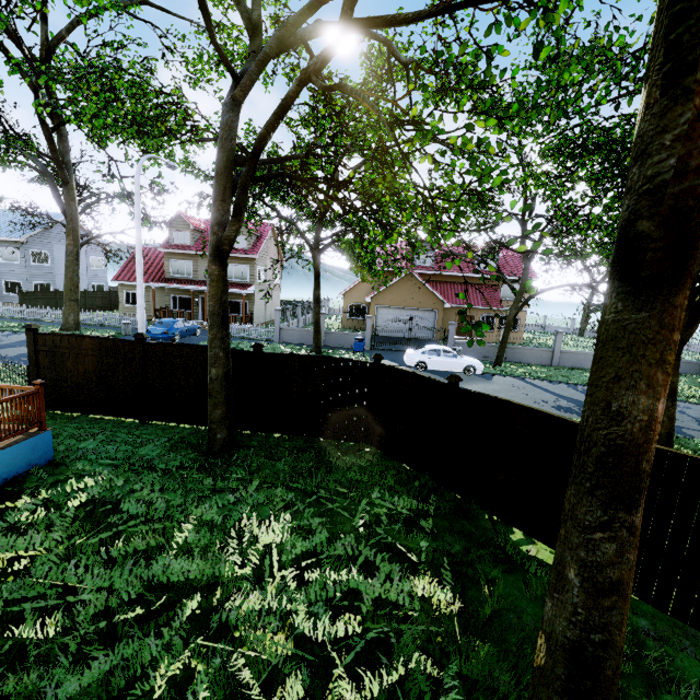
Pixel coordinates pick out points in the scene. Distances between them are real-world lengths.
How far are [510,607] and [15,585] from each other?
707 centimetres

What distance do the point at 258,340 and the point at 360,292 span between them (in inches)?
517

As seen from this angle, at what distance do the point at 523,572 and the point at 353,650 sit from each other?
11.1 feet

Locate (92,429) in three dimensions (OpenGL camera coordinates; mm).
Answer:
(-7032, -2165, -9555)

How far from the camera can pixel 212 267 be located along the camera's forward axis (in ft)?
26.9

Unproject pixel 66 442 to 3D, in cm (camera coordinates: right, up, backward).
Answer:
(-704, -229, -868)

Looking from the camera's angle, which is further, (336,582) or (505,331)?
(505,331)

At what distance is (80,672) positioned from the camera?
3703 millimetres

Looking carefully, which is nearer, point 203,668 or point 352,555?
point 203,668

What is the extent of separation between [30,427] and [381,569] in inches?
297

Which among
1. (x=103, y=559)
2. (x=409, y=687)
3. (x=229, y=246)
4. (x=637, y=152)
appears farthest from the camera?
(x=229, y=246)

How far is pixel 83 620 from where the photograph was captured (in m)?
4.23

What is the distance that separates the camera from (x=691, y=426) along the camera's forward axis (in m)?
14.2

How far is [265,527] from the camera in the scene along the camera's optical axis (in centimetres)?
628

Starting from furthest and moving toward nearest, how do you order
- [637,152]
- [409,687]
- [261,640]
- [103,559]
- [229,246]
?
1. [229,246]
2. [103,559]
3. [261,640]
4. [409,687]
5. [637,152]

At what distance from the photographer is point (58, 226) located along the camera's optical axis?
35719mm

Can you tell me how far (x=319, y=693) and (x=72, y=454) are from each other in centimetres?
756

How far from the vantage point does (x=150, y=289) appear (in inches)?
1248

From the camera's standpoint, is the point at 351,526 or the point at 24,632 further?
the point at 351,526

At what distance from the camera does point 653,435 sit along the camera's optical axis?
7.51 feet

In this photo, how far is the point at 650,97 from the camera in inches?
87.4

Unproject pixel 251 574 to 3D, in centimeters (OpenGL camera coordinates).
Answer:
(-144, -326, -507)

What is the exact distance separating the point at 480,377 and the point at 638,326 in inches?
727
